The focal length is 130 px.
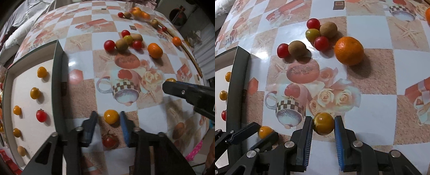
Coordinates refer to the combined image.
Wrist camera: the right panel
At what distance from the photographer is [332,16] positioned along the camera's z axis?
19.1 cm

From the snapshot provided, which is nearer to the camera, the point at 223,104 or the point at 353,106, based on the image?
the point at 353,106

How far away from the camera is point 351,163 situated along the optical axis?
0.062m

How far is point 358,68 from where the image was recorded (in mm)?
162

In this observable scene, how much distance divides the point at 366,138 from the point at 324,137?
0.176 ft

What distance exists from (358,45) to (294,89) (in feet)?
0.352

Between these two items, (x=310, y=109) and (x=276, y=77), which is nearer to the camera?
(x=310, y=109)

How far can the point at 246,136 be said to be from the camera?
0.161 m

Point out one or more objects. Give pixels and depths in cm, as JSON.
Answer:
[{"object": "yellow-brown tomato", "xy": [323, 123], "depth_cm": 10.8}, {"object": "orange", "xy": [348, 50], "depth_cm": 13.8}]

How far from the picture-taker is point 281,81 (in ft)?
0.632

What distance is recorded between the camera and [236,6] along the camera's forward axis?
33.6cm

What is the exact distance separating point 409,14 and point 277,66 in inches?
9.75

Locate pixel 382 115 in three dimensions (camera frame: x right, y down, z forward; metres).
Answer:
(0.074, 0.034, 0.141)

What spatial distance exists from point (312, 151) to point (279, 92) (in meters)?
0.100

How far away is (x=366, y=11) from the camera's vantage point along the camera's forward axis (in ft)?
0.575

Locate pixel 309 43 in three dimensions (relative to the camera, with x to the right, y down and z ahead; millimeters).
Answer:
(-21, -70, 192)

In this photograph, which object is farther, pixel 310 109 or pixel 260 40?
pixel 260 40

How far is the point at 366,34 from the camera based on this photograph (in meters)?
0.168
